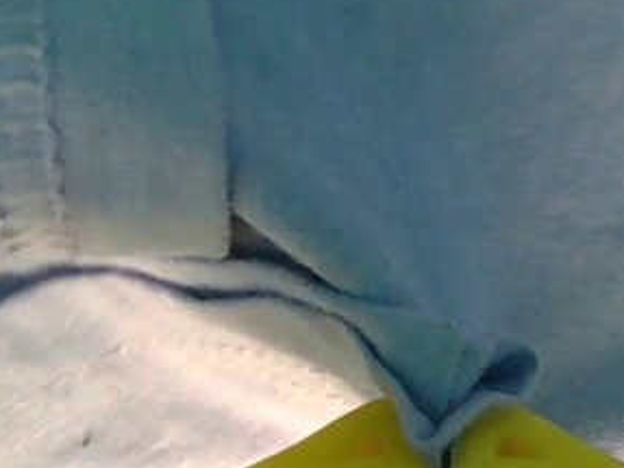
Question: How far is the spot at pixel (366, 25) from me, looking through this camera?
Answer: 113 mm

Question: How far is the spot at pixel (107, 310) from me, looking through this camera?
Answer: 126 mm

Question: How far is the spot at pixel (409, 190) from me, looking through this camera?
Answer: 117 mm

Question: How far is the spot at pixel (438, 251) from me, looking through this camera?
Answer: 121 mm

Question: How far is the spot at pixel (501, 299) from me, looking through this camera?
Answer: 123 mm

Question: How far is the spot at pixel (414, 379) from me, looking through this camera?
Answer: 91 mm

